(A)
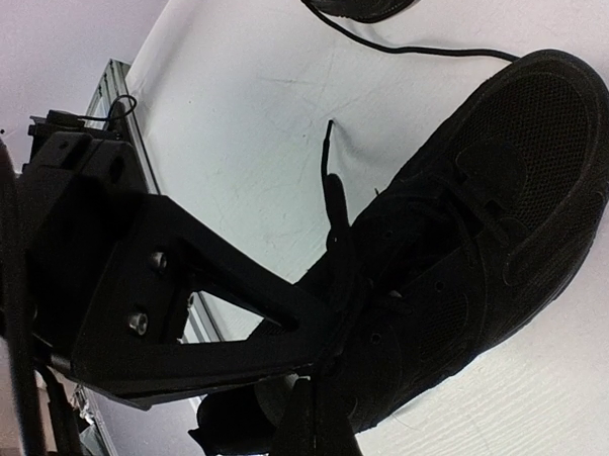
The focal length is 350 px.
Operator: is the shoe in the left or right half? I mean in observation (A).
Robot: Right.
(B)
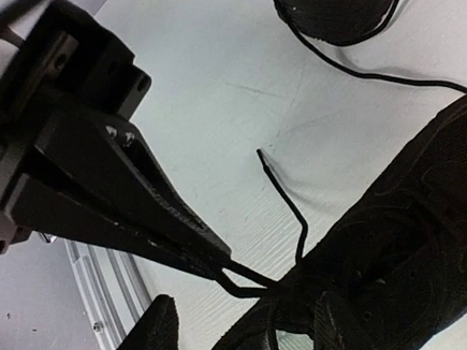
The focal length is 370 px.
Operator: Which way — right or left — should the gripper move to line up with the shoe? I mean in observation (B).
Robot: Right.
